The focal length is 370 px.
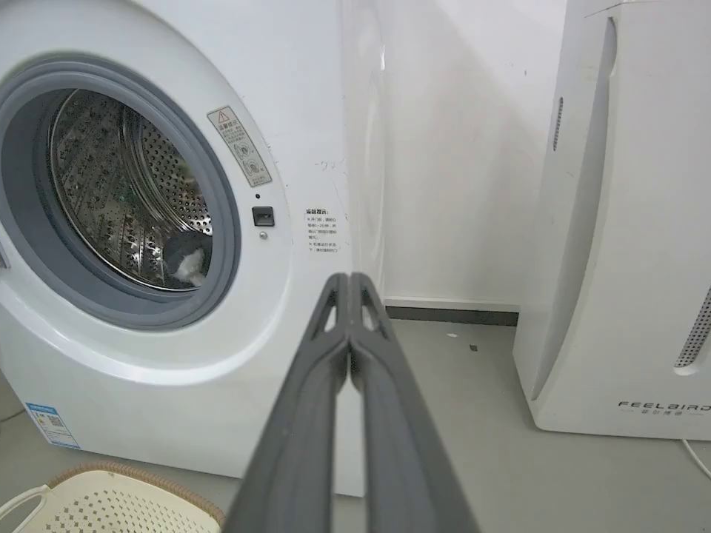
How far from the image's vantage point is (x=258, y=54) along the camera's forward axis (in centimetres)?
30.1

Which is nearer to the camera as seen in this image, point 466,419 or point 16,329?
point 16,329

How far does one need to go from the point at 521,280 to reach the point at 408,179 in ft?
1.24

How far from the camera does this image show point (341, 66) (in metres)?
0.30

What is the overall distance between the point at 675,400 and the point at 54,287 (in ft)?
3.17

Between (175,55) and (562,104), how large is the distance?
524mm

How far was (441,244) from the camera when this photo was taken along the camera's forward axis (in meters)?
0.92

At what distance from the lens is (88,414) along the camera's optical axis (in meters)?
0.59

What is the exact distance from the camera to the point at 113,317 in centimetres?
49.9

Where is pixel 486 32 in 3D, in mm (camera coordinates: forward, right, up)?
(700, 253, 451)

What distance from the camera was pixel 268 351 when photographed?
0.45 metres

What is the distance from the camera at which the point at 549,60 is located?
70.3 cm

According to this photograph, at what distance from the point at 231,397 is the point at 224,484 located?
0.728ft

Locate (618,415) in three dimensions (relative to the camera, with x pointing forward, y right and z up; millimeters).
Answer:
(628, 448, -255)

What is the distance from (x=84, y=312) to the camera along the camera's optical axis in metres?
0.51

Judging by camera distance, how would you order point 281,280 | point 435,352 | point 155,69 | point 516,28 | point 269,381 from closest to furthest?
1. point 155,69
2. point 281,280
3. point 269,381
4. point 516,28
5. point 435,352

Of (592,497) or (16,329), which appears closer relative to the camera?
(16,329)

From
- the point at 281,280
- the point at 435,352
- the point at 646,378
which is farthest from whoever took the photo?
the point at 435,352

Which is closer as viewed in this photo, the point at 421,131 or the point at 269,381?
the point at 269,381

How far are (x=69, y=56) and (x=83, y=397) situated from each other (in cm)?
50.3

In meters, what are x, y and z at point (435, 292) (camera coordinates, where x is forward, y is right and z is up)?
(0.987, 0.212, -0.070)

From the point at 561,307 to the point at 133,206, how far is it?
0.72m

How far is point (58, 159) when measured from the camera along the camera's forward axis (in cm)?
49.7
